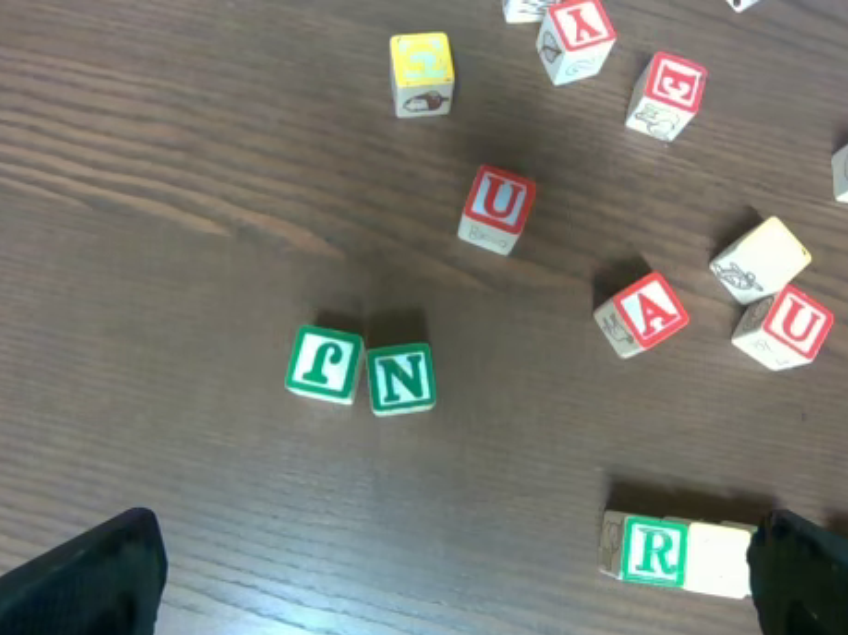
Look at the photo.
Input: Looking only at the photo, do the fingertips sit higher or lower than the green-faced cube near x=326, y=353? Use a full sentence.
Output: The fingertips are lower in the photo.
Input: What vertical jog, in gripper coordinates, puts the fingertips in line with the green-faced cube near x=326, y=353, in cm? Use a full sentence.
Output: In the gripper's frame, the vertical correction needed to align with the green-faced cube near x=326, y=353 is 5.6cm down.
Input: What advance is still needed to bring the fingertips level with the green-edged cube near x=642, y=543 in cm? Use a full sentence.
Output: Only counting the approach direction, the green-edged cube near x=642, y=543 is forward of the fingertip plane by 12.9cm.
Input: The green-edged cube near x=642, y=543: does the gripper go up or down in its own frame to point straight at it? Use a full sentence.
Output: In the gripper's own frame, pointing straight at the green-edged cube near x=642, y=543 requires the gripper to move down.
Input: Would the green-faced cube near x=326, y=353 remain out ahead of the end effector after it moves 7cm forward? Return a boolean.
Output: true
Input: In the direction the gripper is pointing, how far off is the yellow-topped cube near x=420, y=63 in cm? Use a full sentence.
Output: Counting only the direction the gripper points, the yellow-topped cube near x=420, y=63 is ahead of the jaw tips by 26.5cm.
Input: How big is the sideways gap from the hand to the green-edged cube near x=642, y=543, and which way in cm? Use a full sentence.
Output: The lateral shift required before the jaws line up with the green-edged cube near x=642, y=543 is 8.7cm right.
